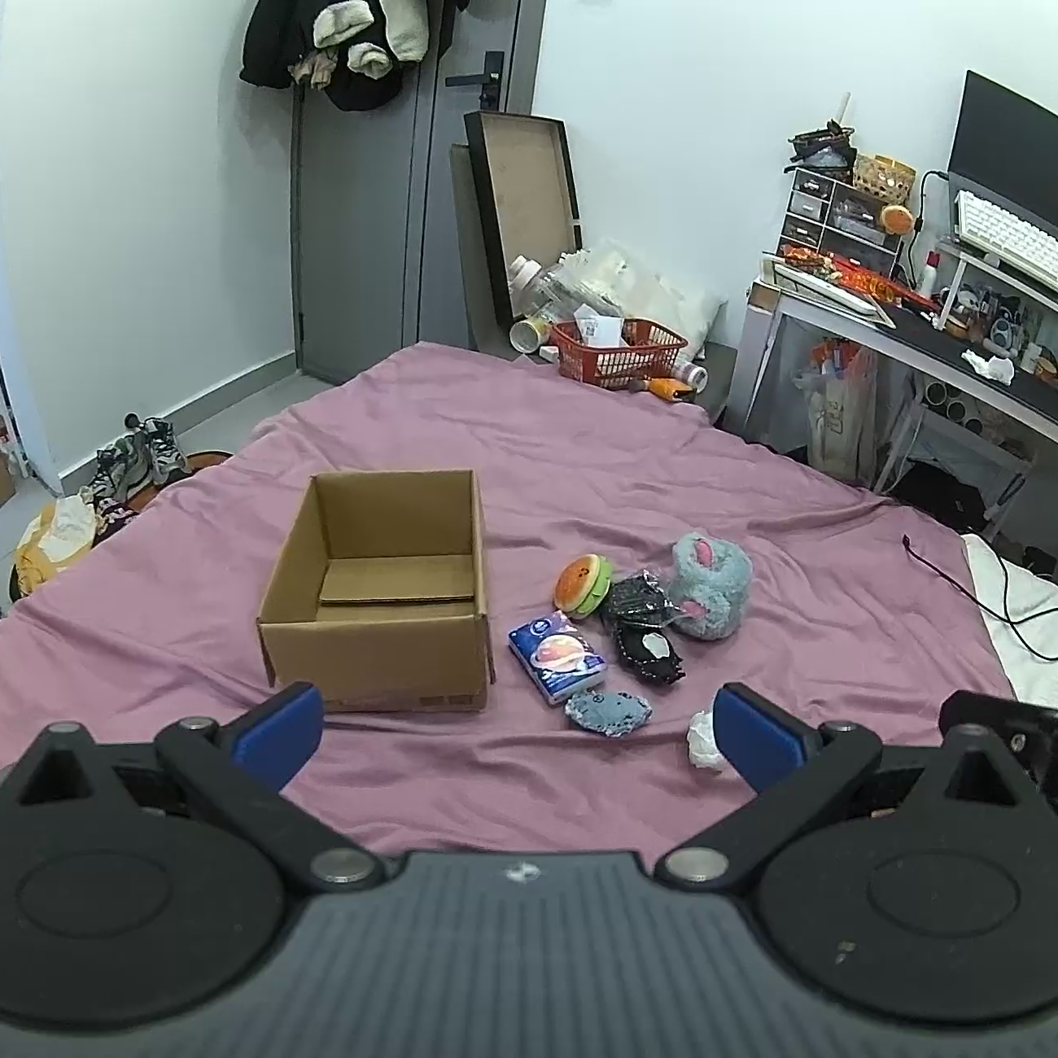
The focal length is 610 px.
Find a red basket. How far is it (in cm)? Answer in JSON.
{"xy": [618, 346], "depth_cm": 88.1}
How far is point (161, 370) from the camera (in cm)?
141.2
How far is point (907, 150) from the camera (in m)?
0.778
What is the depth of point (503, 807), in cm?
38.1
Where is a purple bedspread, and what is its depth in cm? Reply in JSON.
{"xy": [773, 504], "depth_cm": 69.6}
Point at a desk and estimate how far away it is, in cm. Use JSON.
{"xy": [930, 342], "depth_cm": 69.4}
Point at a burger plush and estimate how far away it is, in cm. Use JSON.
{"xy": [582, 582], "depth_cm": 50.7}
